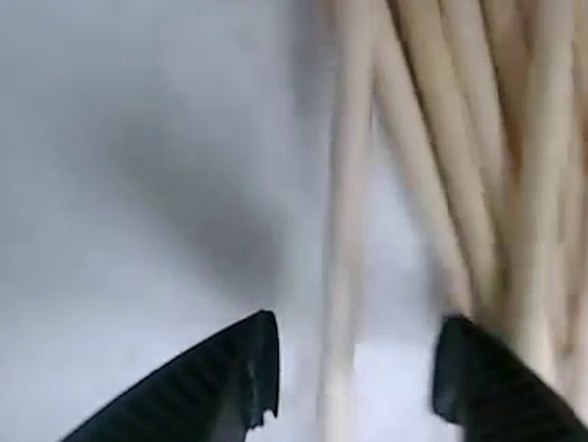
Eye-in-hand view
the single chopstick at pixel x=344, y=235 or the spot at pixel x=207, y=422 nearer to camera spot at pixel x=207, y=422
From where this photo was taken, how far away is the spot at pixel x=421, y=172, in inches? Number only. 4.6
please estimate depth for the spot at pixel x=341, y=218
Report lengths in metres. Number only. 0.118
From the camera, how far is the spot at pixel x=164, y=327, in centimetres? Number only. 12.9
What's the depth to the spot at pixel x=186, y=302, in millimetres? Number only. 127
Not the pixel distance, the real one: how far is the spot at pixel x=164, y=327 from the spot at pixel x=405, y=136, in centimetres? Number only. 5.5
